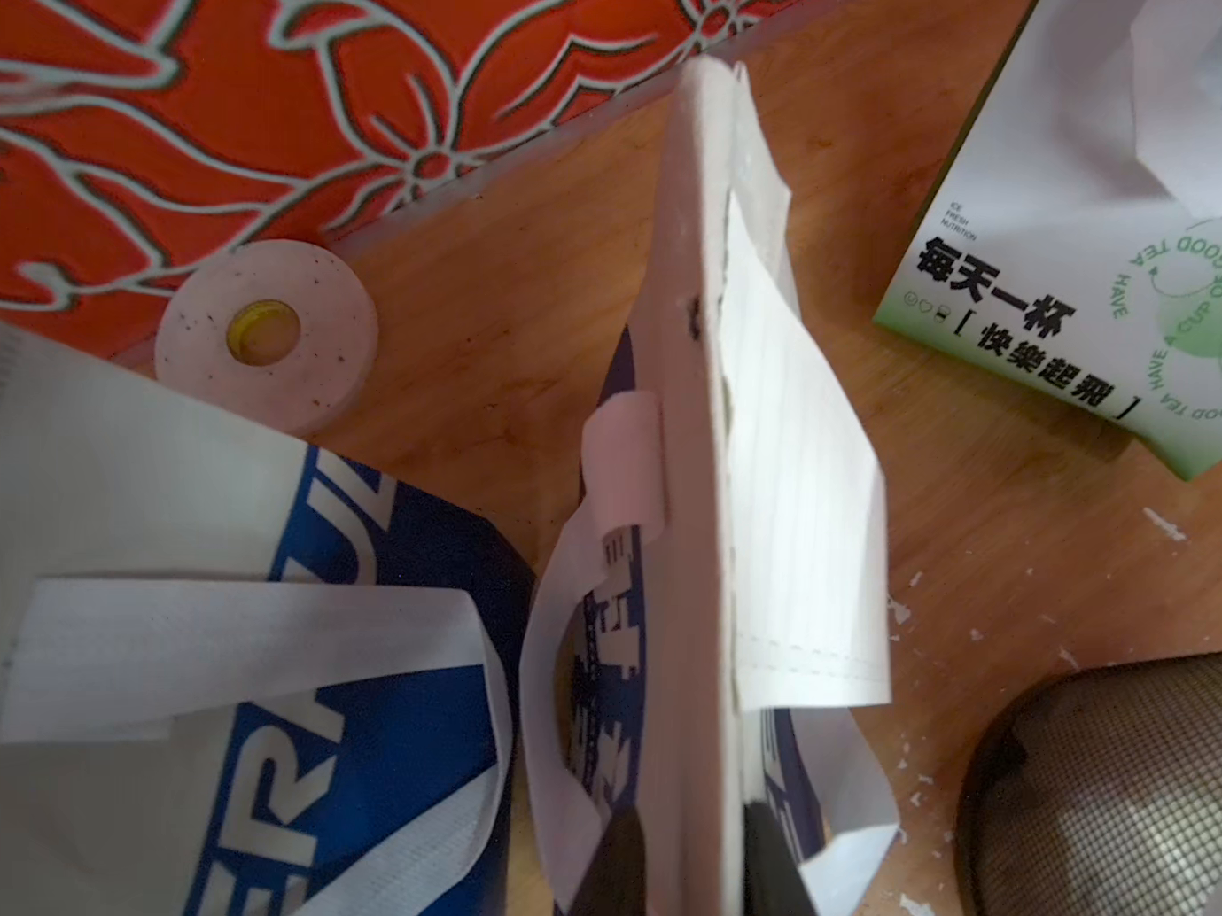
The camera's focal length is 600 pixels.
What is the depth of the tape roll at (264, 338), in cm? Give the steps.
Physical size ≈ 12.4 cm
Edges: (177, 291), (371, 366)
Size in the image = √((371 − 177)² + (366 − 291)²) = 208 px
Distance from the camera = focal length × physical size / size in the image = 600 × 12.4 / 208 = 35.8 cm
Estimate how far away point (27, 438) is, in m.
0.10
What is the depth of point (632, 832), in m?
0.09
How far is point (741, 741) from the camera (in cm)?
7.4
